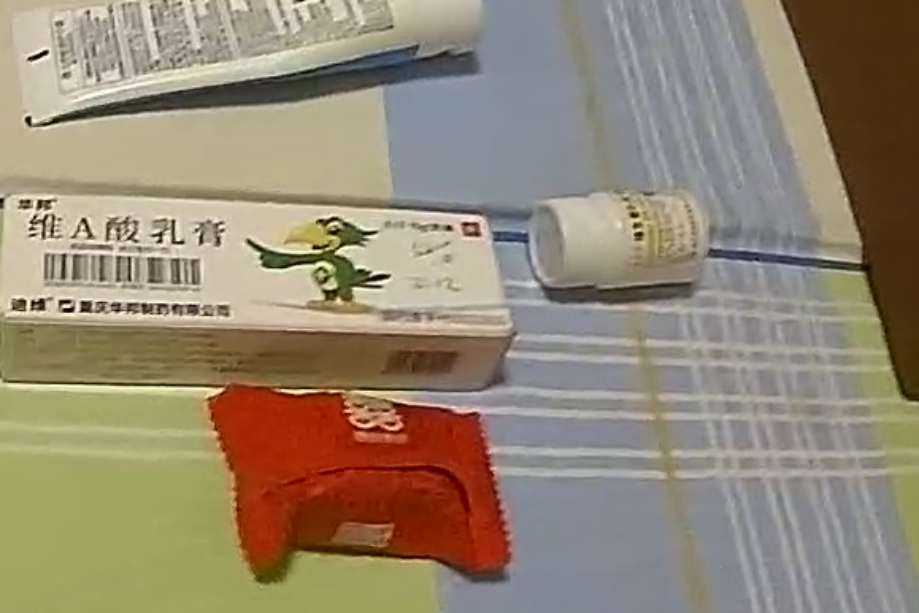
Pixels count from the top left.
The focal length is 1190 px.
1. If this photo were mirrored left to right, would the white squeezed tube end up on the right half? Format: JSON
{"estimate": "yes"}
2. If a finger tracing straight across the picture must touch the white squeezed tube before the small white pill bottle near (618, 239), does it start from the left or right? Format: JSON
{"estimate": "left"}
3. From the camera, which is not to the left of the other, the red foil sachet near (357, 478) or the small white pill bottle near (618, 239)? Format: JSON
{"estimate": "the small white pill bottle"}
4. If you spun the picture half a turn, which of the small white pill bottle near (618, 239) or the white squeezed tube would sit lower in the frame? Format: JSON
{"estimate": "the white squeezed tube"}
